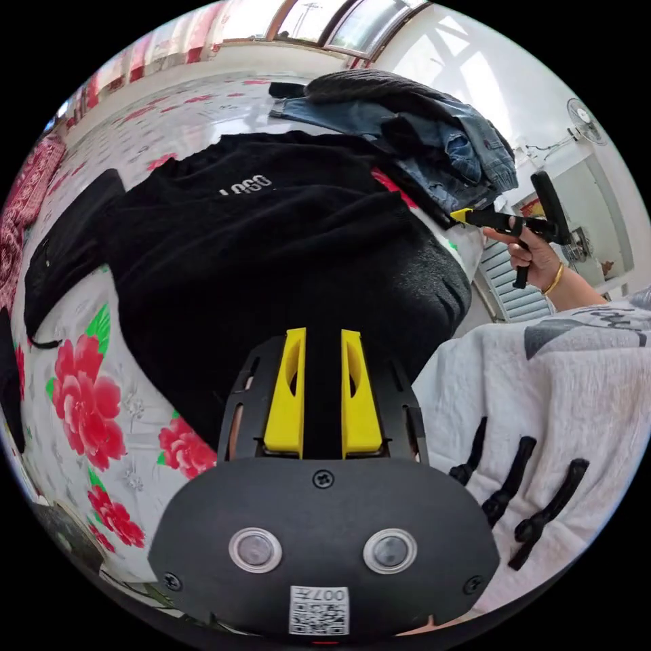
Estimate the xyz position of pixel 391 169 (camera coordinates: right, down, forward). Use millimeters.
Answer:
(168, -435, 387)

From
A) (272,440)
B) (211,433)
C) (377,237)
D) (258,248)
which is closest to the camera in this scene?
(272,440)

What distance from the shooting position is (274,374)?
86mm

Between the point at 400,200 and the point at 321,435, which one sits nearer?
the point at 321,435

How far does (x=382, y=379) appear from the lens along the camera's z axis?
3.38 inches

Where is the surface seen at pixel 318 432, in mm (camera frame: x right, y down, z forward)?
(-12, 114, 195)

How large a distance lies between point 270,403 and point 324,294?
0.173 m

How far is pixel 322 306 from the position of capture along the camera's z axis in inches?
8.89

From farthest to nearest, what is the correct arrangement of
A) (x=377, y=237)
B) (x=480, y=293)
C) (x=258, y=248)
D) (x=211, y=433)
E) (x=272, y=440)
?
(x=480, y=293)
(x=377, y=237)
(x=258, y=248)
(x=211, y=433)
(x=272, y=440)

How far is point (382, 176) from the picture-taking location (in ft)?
1.249

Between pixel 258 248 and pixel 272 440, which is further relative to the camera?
pixel 258 248

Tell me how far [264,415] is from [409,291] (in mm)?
268

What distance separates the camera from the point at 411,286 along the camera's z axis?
27.7 centimetres

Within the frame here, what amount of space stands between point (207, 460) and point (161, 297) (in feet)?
0.617

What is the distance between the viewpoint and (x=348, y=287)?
0.242m

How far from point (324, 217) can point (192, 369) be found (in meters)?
0.267

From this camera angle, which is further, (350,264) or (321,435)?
(350,264)

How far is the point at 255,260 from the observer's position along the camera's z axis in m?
0.209

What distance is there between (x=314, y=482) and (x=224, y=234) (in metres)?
0.260

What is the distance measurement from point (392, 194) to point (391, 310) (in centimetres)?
25.4

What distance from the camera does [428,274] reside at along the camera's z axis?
0.992ft

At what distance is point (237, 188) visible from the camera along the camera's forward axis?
0.764 ft

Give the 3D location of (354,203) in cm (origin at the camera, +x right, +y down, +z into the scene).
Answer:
(4.3, -21.3, 27.8)
